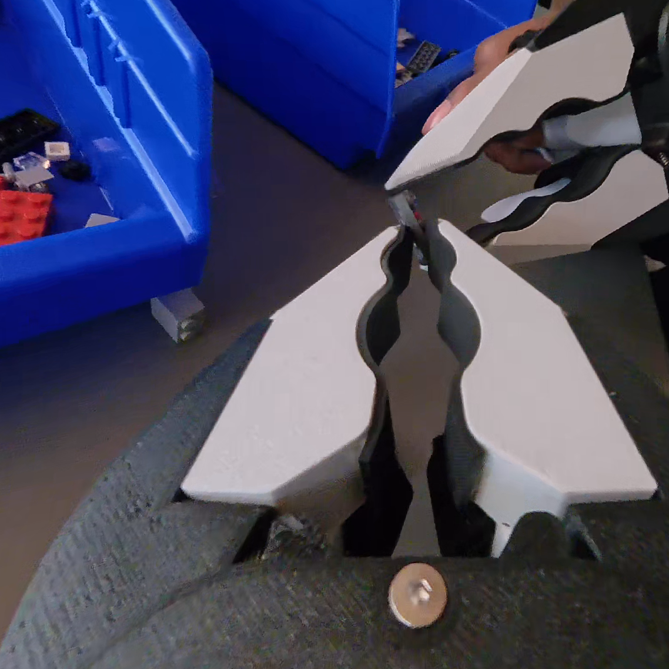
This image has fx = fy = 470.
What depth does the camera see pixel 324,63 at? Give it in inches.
Around 8.5 inches
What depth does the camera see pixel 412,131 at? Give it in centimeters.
Around 26.2 centimeters
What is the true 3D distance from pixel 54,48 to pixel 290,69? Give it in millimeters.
Around 97 millimeters
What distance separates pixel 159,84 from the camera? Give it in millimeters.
Around 140 millimeters
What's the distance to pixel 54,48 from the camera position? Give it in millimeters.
Around 205 millimeters
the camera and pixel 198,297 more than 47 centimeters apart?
No
